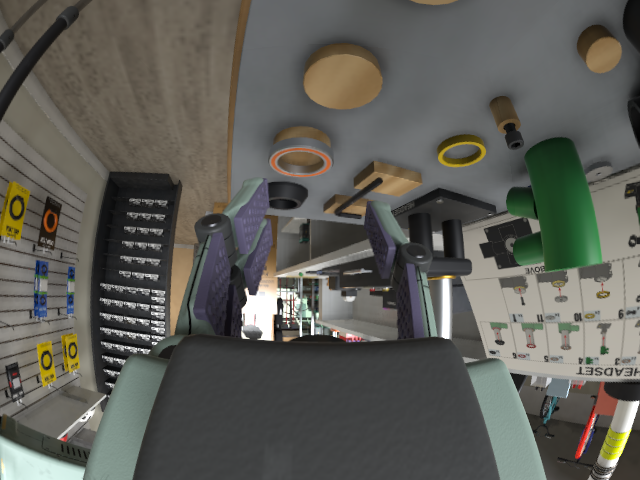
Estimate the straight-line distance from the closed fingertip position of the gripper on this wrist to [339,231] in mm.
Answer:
1251

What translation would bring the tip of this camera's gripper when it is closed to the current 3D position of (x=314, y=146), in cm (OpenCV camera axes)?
(-0.2, -4.7, 0.3)

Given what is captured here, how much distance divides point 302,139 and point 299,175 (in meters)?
0.038

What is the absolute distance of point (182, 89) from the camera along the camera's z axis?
0.906 m

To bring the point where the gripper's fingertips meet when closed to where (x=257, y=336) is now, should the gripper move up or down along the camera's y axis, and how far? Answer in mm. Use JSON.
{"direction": "down", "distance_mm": 17}

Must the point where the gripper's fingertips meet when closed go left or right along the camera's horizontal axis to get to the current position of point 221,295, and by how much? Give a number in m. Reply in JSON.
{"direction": "left", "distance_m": 0.029}

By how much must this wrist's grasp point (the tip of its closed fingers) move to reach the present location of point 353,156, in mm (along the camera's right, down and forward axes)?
(26, -54, 40)

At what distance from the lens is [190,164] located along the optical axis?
5.391ft

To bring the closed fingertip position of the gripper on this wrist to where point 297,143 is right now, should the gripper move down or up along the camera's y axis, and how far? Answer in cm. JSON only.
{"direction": "up", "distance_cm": 4.8}

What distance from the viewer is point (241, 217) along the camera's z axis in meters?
0.095

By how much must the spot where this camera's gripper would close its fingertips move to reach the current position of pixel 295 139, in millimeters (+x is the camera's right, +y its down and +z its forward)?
(-13, -51, 1)

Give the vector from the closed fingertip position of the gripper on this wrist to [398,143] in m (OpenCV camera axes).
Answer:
(0.054, -0.058, 0.020)

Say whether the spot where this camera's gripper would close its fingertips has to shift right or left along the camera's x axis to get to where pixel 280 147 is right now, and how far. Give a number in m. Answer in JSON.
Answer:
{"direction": "left", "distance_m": 0.022}

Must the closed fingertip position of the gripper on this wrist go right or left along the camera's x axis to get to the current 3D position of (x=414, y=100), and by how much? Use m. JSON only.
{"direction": "right", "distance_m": 0.051}

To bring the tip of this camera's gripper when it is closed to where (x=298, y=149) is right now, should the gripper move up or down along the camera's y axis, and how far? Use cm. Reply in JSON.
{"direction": "up", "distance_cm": 4.5}

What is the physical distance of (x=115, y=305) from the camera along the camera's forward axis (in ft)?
4.962

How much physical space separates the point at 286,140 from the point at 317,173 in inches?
1.50

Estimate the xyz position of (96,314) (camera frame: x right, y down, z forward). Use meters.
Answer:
(-1.834, 0.611, 1.395)

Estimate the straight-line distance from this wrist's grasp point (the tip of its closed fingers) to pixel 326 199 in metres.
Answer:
0.134

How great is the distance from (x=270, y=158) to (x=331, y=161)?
3.8cm
